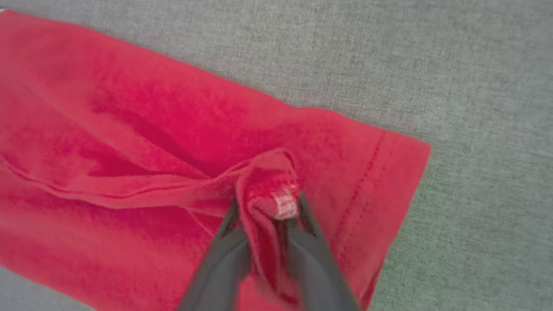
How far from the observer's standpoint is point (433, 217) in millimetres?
117

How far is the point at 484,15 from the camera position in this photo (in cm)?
11.4

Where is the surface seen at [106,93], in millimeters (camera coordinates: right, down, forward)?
(-79, -29, 129)

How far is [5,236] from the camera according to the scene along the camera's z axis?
0.144m

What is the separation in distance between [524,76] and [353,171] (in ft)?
0.254

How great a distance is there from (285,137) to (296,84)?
0.089ft

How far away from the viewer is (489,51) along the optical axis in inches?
4.46

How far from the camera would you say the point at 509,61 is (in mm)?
112

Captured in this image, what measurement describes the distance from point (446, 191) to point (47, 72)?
18.8 cm

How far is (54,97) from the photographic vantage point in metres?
0.131

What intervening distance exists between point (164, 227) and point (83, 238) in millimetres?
44

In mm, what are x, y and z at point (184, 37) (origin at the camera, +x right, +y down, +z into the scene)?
(-44, -57, 135)

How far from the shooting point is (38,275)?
0.142 m

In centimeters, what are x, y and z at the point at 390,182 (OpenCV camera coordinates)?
(4.0, 1.0, 10.4)

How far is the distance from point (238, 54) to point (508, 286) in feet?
0.473

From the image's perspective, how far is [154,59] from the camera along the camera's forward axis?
12.7 cm

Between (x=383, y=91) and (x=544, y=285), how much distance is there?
0.310 feet

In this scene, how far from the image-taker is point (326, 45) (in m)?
0.123
